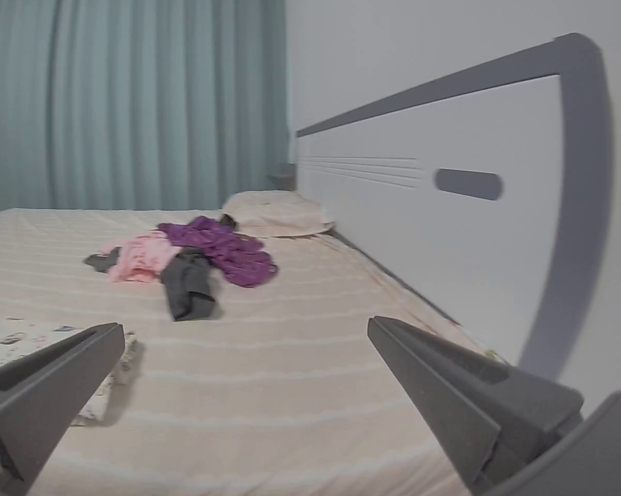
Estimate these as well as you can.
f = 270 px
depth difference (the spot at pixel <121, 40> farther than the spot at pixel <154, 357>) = 79.9 cm.
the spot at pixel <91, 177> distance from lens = 143.4 cm.
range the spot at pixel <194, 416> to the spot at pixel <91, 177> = 191.3 cm.
